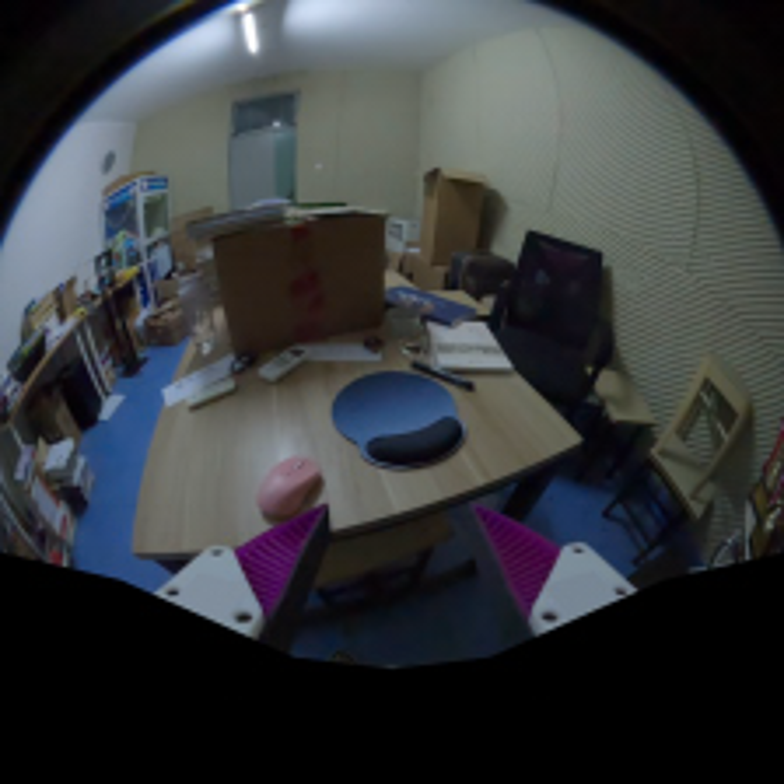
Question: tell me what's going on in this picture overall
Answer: it's a cluttered room seen through a fisheye lens, with a wood-topped table in the middle holding a big carton, some papers and a few small items. there are chairs on the right, packed shelves on the left and a door at the back. two gripper fingers poke in at the bottom.

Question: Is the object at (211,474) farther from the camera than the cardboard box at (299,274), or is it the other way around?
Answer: cardboard box

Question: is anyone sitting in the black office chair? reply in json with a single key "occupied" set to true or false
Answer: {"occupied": false}

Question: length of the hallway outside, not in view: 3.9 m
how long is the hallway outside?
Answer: the hallway outside is 3.9 m long.

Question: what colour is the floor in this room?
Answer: the floor is blue.

